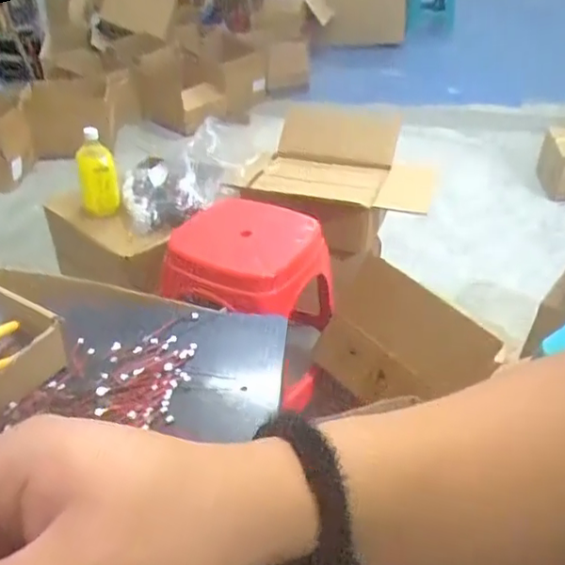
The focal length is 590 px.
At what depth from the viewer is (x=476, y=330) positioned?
1.104m

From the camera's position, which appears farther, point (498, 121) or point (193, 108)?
point (498, 121)

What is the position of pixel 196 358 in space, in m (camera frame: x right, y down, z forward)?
(-0.074, 0.065, 0.503)

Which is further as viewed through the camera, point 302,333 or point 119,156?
point 119,156

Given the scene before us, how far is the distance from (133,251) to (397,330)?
22.96 inches

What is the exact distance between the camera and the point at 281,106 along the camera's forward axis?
2.676 m

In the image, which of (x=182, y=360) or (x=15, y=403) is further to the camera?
(x=182, y=360)

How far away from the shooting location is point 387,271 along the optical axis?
1.052m

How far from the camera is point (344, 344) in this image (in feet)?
3.819

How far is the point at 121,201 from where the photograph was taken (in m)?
1.319

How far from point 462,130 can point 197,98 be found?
124.1cm

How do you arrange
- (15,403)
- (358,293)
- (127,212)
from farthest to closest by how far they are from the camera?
1. (127,212)
2. (358,293)
3. (15,403)

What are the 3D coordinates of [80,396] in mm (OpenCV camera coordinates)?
(-158, 90, 460)

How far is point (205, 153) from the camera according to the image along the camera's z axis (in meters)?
1.321

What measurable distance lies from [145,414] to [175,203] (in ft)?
2.994

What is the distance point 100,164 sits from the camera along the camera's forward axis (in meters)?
1.261

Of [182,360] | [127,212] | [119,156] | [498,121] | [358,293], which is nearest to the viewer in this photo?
[182,360]

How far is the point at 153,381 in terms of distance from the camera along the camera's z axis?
0.473 metres

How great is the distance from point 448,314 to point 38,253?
1.459 m

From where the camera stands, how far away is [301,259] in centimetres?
121.9

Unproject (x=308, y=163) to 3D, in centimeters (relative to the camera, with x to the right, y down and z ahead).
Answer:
(6.6, -30.3, 149.6)

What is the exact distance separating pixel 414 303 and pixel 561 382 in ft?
2.565

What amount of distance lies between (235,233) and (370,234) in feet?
1.172
